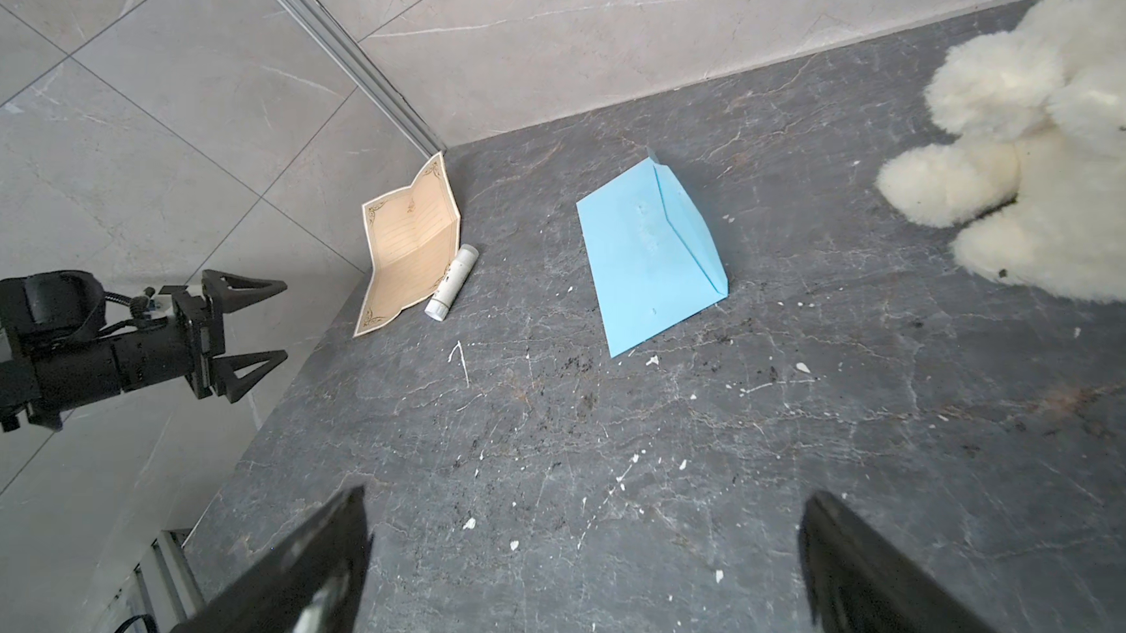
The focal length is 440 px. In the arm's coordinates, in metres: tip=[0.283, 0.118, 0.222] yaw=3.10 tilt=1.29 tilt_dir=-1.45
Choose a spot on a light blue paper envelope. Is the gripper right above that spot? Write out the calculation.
Light blue paper envelope: pixel (659, 276)
Spot straight below the gripper: (780, 628)
Offset right in the picture ≈ -0.032 m
Offset up in the picture ≈ 0.241 m
Picture right, in the arm's axes = (cos(yaw), sin(yaw)) = (cos(3.10), sin(3.10)) = (-0.999, 0.042)
Picture up, in the arm's axes = (-sin(yaw), cos(yaw)) = (-0.042, -0.999)
Move = offset right × picture right + offset up × picture up = -0.032 × (-0.999, 0.042) + 0.241 × (-0.042, -0.999) = (0.022, -0.242) m
Goal = tip + move = (0.283, 0.118) + (0.022, -0.242) = (0.305, -0.124) m
Distance to move = √(0.022² + (-0.242)²) = 0.243 m
Lined up (within 0.02 m)? 0.243 ≥ 0.02, so no
